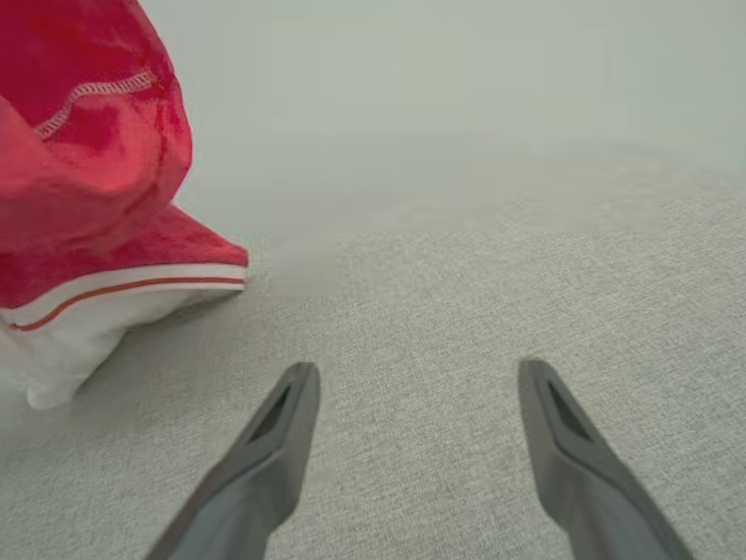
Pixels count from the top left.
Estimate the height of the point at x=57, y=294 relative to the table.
7.4cm.

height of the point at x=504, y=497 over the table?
0.0cm.

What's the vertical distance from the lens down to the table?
16.7cm.

